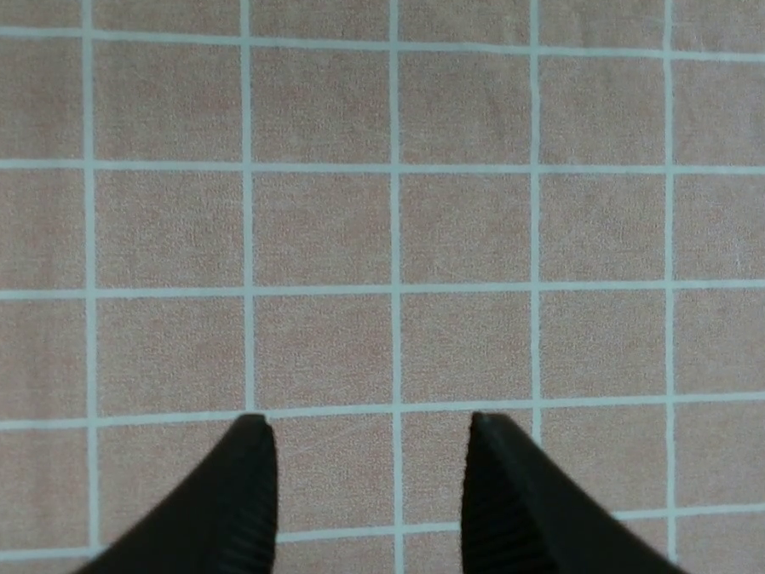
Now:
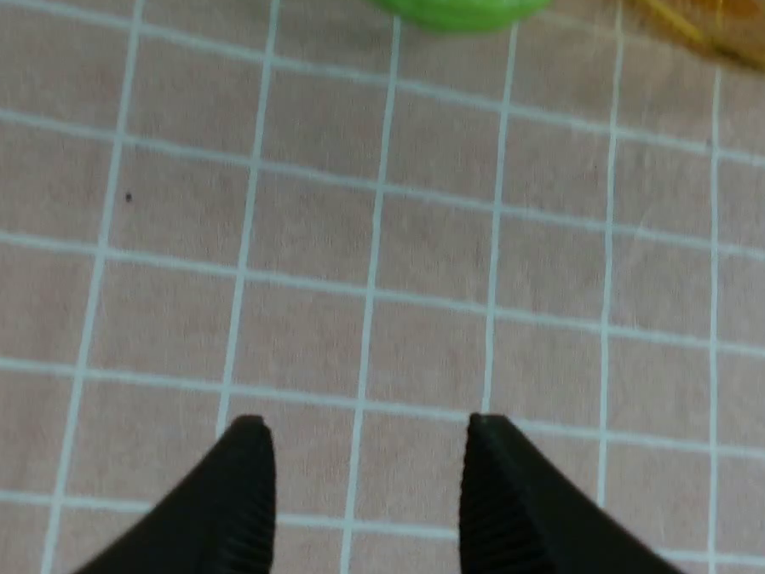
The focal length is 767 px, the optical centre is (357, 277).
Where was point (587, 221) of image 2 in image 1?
out of view
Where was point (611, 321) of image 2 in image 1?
[673, 47]
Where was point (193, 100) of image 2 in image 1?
out of view
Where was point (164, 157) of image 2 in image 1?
out of view
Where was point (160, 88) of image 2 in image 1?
out of view
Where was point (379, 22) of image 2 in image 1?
out of view
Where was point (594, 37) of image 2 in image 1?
out of view
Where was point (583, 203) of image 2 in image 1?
out of view
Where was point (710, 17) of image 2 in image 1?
out of view
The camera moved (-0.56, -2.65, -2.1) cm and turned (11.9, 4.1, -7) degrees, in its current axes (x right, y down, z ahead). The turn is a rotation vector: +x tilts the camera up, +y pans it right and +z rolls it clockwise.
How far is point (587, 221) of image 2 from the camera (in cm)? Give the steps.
Same point in image 1: out of view, so can't triangulate
Depth ~ 30.7 cm
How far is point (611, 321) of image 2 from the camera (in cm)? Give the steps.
Same point in image 1: (673, 47)
Lens distortion: small
With the camera's turn undone = (673, 47) rotated by (-11.9, -4.1, 7) degrees = (616, 250)
Shift in y = 250 - 321 = -71 px
Pixels from centre = 250 - 277 = -27 px
Depth = (focal length * move down - pixels from centre * move ahead) / shift = (767 * (-2.65) - (-27) * (-2.1)) / (-71) = (-2032.55 - 56.7) / (-71) = -2089.25 / (-71) = 29.4 cm
